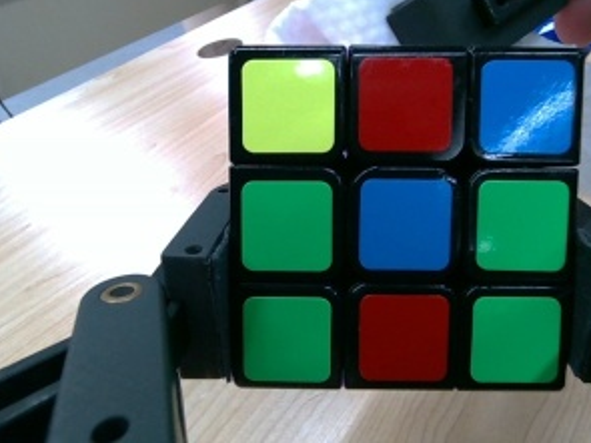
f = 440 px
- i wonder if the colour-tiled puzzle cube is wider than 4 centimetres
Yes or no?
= Yes.
